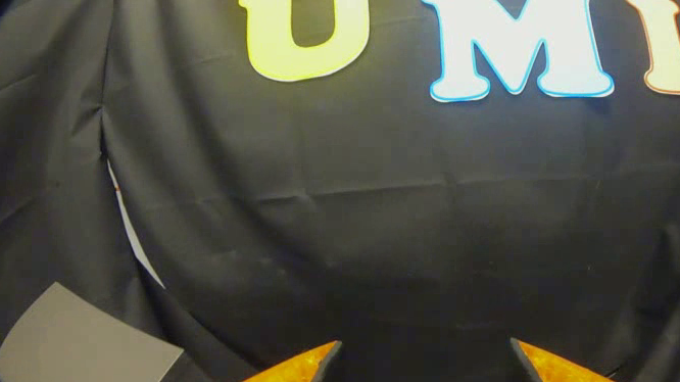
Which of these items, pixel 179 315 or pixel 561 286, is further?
pixel 179 315

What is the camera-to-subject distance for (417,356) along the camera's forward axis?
2.573 feet

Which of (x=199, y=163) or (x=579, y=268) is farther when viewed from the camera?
(x=199, y=163)

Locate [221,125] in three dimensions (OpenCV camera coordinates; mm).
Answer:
(-293, -180, 757)

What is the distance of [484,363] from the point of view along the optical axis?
2.419 ft

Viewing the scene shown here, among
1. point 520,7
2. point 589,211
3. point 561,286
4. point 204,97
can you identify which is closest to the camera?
point 520,7

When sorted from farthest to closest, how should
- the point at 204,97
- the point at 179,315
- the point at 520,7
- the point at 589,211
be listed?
the point at 179,315 > the point at 204,97 > the point at 589,211 > the point at 520,7

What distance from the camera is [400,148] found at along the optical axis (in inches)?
26.00

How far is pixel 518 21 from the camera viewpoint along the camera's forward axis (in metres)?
0.491

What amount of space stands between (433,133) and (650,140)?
47.9 centimetres

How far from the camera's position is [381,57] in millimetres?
628

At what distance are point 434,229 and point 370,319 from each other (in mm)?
327

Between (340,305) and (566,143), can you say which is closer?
(566,143)

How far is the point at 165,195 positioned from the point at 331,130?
502mm

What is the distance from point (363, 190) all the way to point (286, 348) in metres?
0.619

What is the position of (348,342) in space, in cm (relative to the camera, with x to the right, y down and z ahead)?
(0.2, 47.0, 83.3)

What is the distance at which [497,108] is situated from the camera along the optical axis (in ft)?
1.856

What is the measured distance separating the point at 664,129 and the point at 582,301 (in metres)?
0.528

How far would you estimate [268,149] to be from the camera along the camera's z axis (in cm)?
74.6

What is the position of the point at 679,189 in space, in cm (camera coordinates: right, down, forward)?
(77.5, -2.9, 47.9)

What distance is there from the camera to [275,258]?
0.828 metres

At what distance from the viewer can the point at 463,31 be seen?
0.545 m

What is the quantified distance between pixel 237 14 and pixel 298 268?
2.391 ft
